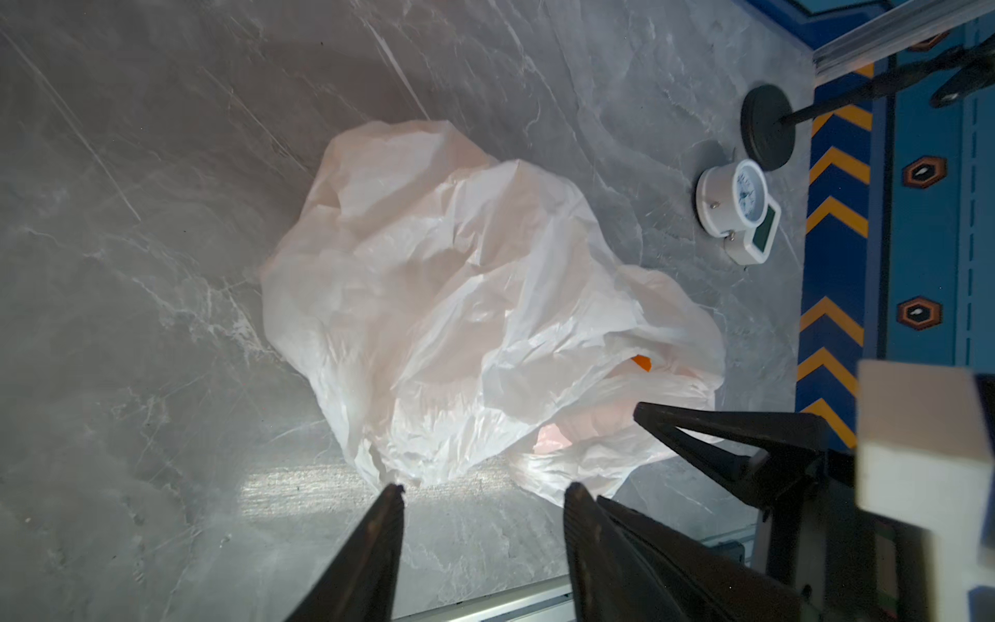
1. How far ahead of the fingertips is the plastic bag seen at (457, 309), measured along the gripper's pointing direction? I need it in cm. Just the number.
8.1
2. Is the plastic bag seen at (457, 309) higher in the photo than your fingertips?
yes
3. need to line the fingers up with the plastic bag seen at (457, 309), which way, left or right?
left
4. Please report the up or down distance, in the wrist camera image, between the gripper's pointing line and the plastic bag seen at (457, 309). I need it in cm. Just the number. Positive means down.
-1.4
